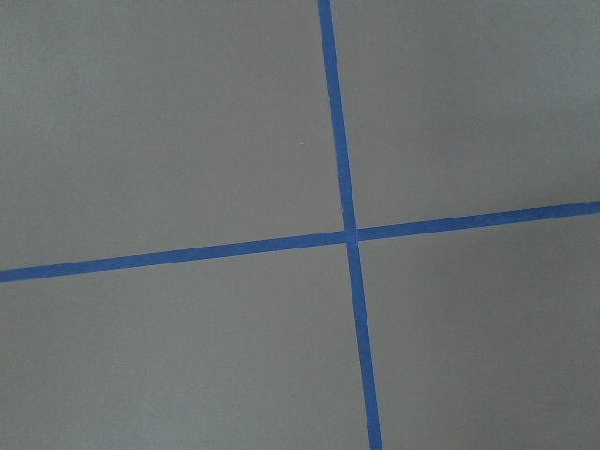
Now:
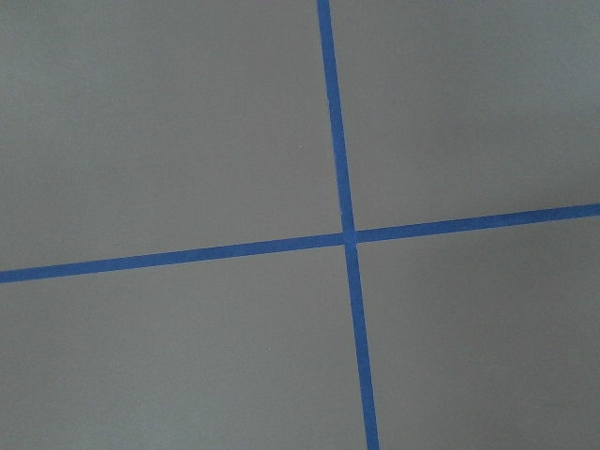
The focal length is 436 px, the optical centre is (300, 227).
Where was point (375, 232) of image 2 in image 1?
[377, 230]
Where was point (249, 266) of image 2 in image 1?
[250, 265]
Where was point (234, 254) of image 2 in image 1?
[235, 253]
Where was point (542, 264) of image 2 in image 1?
[545, 262]
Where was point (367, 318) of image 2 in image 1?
[370, 316]
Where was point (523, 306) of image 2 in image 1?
[526, 304]
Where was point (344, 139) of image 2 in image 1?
[345, 136]
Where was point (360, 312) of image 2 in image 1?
[362, 311]
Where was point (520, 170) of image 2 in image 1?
[523, 166]
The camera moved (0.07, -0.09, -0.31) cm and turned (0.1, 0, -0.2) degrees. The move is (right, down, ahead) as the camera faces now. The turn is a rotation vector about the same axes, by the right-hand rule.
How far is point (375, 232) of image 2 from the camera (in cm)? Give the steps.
Match in image 1: (377, 230)
Lens distortion: small
Corrected for the turn = (377, 230) rotated by (-0.1, 0, 0.2) degrees = (377, 231)
Disparity in x = 377 - 375 = 2 px, too small to triangulate
Depth by eye ≈ 35.3 cm
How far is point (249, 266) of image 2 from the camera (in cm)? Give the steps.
Match in image 1: (250, 265)
Lens distortion: small
Corrected for the turn = (250, 265) rotated by (-0.1, 0, 0.2) degrees = (250, 266)
Disparity in x = 250 - 249 = 1 px, too small to triangulate
Depth by eye ≈ 35.8 cm
